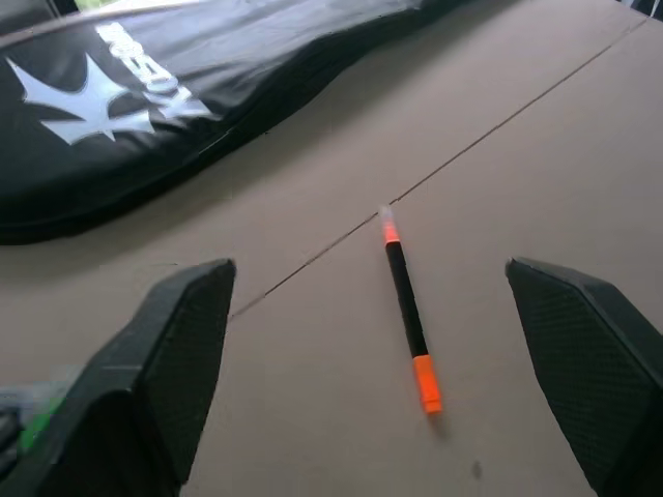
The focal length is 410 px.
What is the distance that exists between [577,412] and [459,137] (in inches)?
12.22

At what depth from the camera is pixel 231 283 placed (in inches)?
3.89

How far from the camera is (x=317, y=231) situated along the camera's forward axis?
0.287 meters

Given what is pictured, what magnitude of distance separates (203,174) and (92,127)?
8.5cm

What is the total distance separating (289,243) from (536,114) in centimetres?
26.4

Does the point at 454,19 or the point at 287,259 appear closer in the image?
the point at 287,259

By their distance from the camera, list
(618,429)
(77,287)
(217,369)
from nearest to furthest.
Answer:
(618,429)
(217,369)
(77,287)

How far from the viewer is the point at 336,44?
0.362 meters

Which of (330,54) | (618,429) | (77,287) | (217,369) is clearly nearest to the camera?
(618,429)

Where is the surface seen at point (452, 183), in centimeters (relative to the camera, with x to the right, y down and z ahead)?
(9.4, -5.2, 32.0)

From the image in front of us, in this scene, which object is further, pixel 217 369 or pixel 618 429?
pixel 217 369

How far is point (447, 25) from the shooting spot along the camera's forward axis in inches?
17.71

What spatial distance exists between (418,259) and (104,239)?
0.695 ft

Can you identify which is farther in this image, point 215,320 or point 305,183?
point 305,183

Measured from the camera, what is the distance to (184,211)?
0.959 ft

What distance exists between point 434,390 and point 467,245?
0.108 m

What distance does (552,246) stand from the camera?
11.27 inches

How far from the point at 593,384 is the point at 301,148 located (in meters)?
0.295

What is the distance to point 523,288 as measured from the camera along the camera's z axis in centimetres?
9.6

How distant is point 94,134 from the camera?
0.293 metres

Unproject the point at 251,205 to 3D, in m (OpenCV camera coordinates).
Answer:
(-0.058, -0.032, 0.298)

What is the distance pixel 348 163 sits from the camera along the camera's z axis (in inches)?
12.91

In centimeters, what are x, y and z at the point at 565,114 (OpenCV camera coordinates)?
(21.5, -12.5, 37.3)
